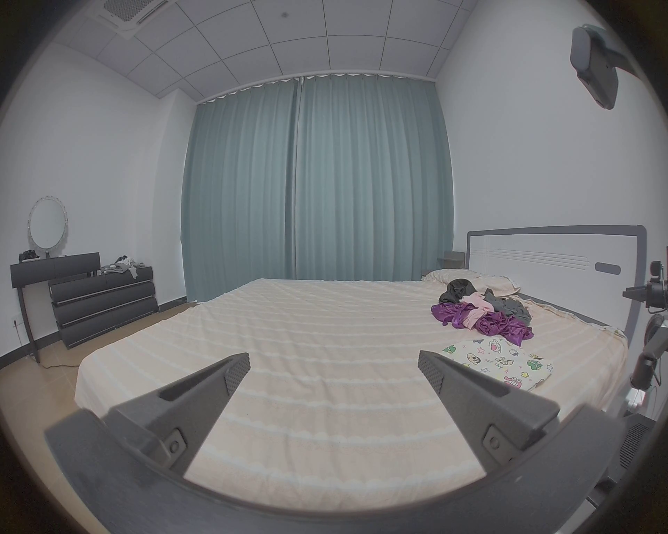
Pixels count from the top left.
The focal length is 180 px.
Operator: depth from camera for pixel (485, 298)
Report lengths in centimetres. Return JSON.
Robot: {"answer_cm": 66.2}
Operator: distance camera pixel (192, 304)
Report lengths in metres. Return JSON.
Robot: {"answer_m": 1.934}
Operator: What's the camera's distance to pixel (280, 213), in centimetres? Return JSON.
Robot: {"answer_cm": 178.9}
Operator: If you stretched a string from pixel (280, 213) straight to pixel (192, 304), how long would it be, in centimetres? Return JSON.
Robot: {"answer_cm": 163.8}
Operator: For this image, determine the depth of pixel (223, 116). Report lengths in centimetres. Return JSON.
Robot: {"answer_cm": 168.7}
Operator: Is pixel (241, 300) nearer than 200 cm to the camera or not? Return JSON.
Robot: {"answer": true}
